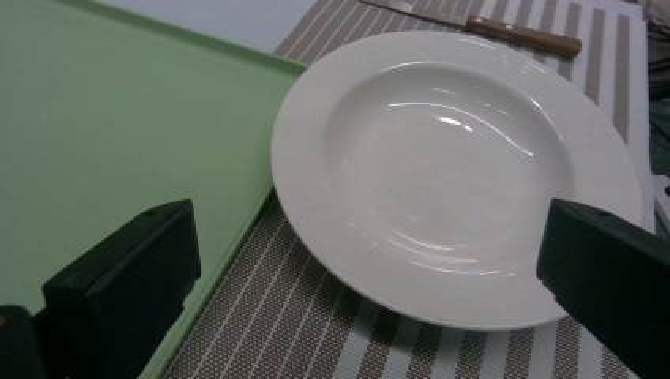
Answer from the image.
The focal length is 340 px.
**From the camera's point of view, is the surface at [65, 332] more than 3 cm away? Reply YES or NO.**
YES

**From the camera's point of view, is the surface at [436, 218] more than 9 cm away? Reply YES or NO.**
YES

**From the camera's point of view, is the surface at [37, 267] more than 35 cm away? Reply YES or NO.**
NO

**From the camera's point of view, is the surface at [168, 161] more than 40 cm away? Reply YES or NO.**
NO

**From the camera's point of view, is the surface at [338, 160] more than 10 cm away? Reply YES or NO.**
YES

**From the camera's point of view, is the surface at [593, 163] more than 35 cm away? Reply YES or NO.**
NO

